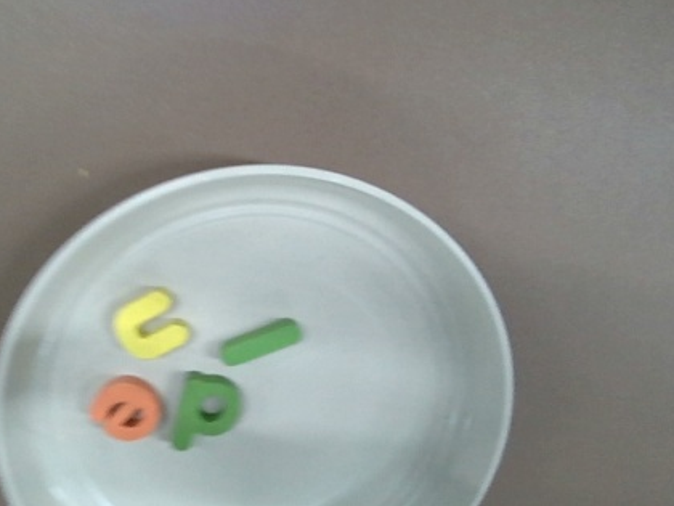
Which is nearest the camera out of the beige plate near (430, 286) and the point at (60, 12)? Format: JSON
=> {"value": "point at (60, 12)"}
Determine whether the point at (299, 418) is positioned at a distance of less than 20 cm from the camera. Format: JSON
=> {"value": false}
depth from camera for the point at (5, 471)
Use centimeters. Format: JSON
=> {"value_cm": 21.0}
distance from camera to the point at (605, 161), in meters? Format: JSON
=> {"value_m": 0.267}
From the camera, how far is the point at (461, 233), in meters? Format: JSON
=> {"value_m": 0.260}
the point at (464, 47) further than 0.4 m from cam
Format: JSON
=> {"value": false}
